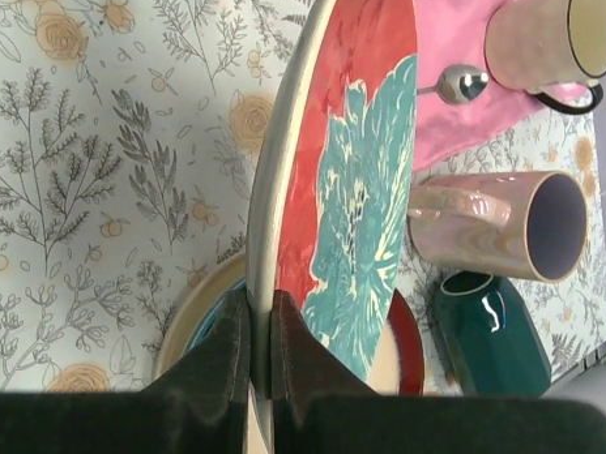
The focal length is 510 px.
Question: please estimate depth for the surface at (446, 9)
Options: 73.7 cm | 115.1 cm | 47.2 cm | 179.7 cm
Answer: 47.2 cm

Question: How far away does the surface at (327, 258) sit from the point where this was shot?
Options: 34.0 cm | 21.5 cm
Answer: 21.5 cm

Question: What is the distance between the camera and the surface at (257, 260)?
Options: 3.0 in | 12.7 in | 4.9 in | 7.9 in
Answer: 4.9 in

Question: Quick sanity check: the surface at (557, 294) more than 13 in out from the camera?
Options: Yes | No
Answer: Yes

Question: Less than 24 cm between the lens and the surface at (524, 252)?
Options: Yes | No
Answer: No

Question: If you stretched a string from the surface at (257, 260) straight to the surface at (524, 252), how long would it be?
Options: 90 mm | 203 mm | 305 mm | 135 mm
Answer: 305 mm

